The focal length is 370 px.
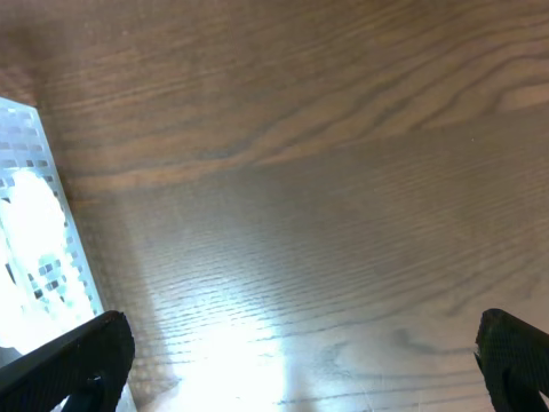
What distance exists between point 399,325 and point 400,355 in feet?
0.101

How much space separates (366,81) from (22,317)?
372 millimetres

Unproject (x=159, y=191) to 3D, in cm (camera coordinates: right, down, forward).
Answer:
(-10.2, -1.3, 33.9)

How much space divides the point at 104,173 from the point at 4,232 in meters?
0.099

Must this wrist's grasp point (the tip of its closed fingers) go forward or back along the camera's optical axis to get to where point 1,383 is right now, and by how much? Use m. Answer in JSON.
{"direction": "back", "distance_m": 0.030}

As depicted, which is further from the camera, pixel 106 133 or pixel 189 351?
pixel 189 351

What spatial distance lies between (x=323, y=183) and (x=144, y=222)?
165 mm

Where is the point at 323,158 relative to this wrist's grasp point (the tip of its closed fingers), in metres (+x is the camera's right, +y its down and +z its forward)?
(0.038, -0.077, 0.235)

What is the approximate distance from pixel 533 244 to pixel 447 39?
0.204 metres

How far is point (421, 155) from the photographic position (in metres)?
0.326

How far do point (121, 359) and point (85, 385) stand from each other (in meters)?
0.011

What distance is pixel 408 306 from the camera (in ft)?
1.131

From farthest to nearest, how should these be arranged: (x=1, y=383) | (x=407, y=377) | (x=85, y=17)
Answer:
(x=407, y=377) > (x=85, y=17) > (x=1, y=383)

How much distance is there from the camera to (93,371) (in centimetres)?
8.5

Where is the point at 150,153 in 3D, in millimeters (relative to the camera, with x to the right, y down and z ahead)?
(-109, -46, 335)

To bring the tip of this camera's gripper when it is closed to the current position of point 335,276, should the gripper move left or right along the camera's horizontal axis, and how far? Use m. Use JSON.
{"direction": "right", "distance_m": 0.052}

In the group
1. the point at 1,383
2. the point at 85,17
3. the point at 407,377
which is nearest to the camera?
the point at 1,383

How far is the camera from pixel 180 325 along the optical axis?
355 mm

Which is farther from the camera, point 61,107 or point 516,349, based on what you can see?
point 61,107

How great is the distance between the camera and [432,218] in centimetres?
33.3

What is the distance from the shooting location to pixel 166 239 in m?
0.345

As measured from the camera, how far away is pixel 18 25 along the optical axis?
1.064 feet

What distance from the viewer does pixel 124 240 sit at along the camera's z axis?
0.346 metres

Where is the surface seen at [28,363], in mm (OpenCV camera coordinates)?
(-45, 29, 71)

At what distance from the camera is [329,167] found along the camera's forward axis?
1.083 feet

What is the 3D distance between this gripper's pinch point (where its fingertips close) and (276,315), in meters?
0.265

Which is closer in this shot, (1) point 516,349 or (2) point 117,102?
(1) point 516,349
